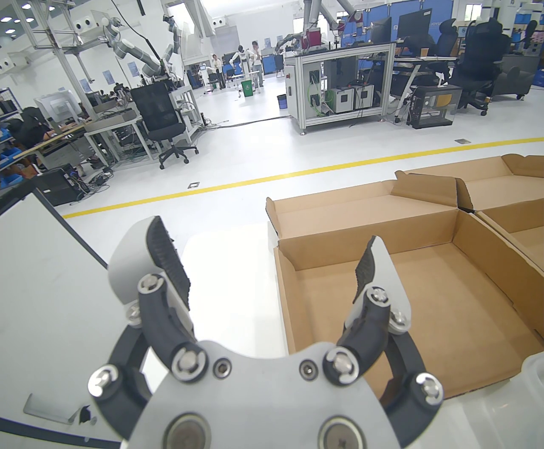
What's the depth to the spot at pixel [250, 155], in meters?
approx. 2.759 meters
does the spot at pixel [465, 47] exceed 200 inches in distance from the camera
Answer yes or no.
no
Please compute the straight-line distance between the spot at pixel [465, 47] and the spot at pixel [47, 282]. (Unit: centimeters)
approx. 408.0 centimeters
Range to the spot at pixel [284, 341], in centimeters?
approx. 28.8 centimeters
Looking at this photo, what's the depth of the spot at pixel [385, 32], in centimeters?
approx. 264.7 centimeters
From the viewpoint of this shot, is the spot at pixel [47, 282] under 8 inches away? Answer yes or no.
no
